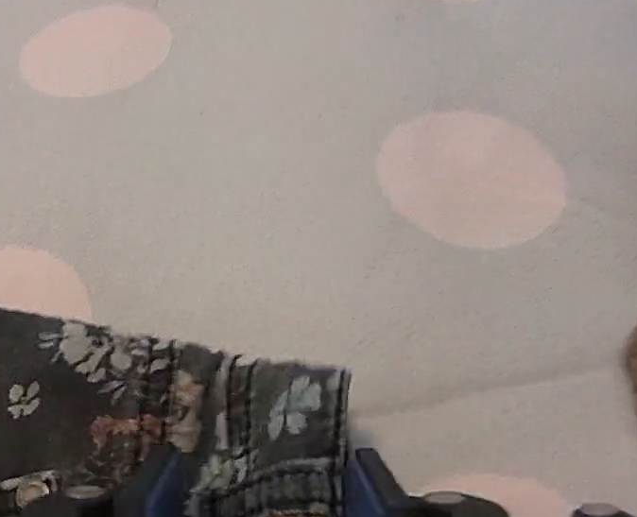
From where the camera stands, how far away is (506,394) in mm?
207

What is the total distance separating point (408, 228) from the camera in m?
0.244

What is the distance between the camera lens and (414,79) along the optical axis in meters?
0.286

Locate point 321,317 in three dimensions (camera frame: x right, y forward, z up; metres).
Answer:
(0.001, 0.224, -0.019)

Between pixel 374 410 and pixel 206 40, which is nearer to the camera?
pixel 374 410

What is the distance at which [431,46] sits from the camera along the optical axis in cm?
29.9

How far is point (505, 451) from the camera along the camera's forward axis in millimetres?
196

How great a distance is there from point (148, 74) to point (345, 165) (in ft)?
0.325

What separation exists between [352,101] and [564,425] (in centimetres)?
15.0

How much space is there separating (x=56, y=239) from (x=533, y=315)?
168mm

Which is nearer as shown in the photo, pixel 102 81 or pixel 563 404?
pixel 563 404

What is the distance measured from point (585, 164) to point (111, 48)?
210mm

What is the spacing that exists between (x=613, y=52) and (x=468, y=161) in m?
0.110

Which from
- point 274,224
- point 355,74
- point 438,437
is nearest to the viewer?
point 438,437

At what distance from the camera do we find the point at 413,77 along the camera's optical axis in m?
0.287

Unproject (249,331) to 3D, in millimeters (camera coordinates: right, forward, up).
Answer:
(-22, 221, -23)

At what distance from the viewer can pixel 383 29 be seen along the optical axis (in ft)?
1.001

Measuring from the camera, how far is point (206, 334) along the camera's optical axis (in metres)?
0.220

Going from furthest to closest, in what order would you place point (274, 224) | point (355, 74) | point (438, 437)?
1. point (355, 74)
2. point (274, 224)
3. point (438, 437)

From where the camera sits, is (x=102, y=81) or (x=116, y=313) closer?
(x=116, y=313)

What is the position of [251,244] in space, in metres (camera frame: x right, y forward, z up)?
(-0.023, 0.240, 0.005)

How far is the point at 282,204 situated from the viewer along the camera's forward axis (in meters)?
0.249

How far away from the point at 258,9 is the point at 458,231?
14.9 cm
